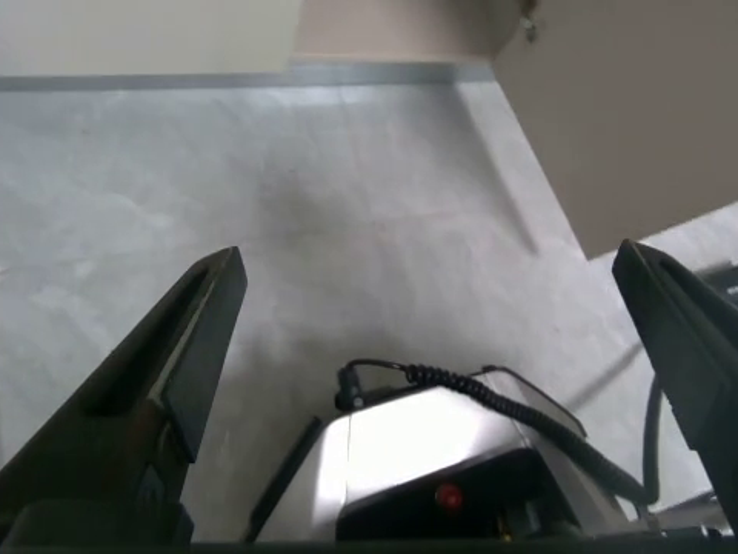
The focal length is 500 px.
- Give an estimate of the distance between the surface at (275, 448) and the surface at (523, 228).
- Around 60.0 centimeters.
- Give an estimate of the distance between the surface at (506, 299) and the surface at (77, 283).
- Around 69.1 centimeters.
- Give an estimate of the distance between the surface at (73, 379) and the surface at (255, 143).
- Around 43.3 centimeters.
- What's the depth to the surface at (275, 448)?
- Depth: 75.0 centimeters.
